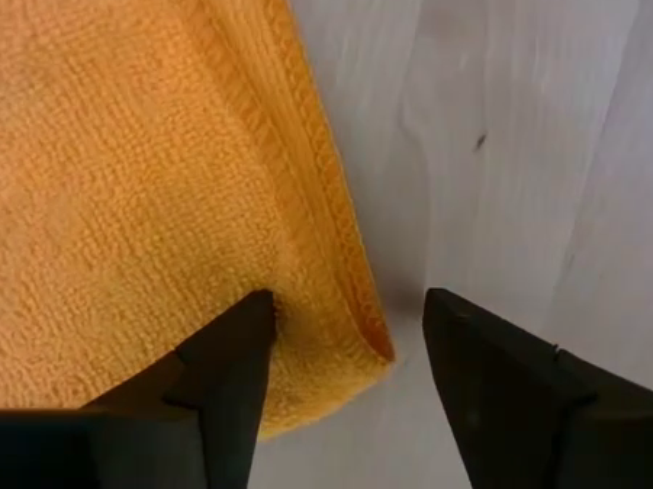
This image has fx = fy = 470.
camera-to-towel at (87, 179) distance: 100 millimeters.
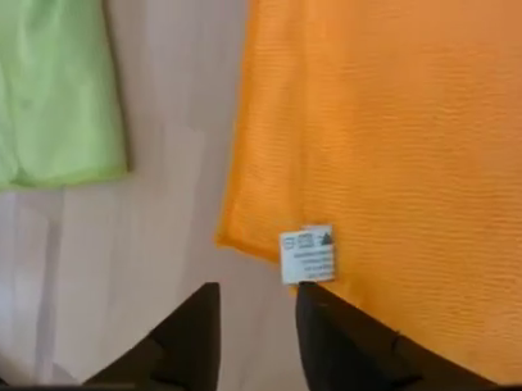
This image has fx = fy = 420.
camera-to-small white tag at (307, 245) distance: 167 millimeters.
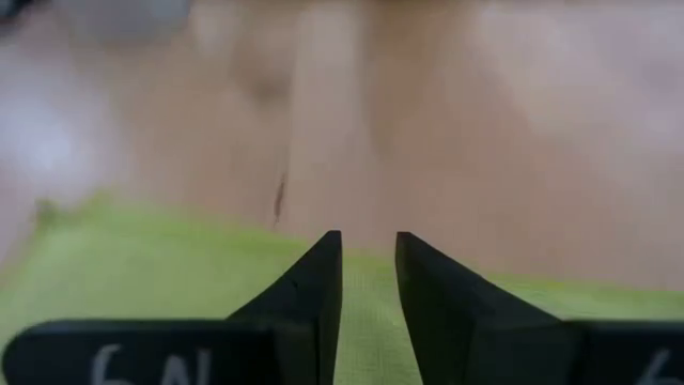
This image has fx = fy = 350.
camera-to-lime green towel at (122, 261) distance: 139 millimeters.
